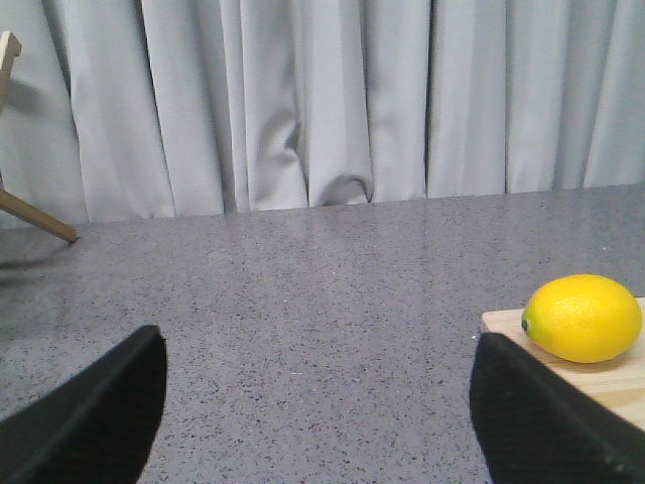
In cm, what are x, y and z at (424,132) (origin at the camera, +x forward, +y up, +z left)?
(72.2, 13.0, -14.8)

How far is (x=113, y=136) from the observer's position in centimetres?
68.2

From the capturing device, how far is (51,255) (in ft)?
2.129

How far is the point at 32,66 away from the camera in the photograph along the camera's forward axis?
0.642 metres

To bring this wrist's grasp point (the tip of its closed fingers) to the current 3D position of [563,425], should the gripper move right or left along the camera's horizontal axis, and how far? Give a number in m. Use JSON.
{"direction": "right", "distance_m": 0.038}

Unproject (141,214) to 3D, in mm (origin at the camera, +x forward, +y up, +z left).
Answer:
(742, 11, 270)

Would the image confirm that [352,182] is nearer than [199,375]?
No

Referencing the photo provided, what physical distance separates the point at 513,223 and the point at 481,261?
120 mm

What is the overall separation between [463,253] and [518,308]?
120 millimetres

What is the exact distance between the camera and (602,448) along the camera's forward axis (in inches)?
2.82

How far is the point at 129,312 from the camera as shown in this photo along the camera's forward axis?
519 millimetres

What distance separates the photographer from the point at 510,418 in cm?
9.7

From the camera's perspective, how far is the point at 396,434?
35.4cm

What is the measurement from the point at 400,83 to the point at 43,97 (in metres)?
0.476

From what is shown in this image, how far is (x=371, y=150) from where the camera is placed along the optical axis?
738mm

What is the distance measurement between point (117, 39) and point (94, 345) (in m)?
0.385

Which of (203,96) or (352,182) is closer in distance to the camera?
(203,96)

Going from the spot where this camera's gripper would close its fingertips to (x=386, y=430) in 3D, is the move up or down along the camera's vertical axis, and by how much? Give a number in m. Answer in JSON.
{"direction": "down", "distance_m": 0.116}

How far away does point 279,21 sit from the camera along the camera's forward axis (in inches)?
26.11

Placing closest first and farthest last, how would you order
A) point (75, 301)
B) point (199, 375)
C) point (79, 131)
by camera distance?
point (199, 375) → point (75, 301) → point (79, 131)

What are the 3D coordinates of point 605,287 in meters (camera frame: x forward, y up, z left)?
(0.366, -0.048, -0.206)

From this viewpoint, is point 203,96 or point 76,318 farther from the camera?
point 203,96

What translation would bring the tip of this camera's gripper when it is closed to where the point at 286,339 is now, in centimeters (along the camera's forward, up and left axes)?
(34.4, -7.6, 3.3)

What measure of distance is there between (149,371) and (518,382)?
72 millimetres

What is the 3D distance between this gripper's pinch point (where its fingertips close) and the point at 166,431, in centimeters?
30.4

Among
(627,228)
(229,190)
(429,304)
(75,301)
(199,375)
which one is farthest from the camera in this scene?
(229,190)

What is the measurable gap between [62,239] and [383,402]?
52.2 centimetres
